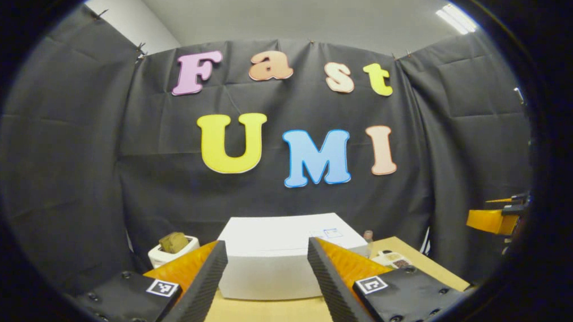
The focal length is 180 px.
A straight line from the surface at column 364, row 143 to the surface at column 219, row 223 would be eighty-nine centimetres long.
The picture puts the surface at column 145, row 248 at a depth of sixty-six centimetres.
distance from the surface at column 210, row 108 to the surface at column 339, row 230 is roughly eighty-five centimetres
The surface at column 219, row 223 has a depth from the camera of seventy-five centimetres.
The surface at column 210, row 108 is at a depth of eighty-four centimetres.
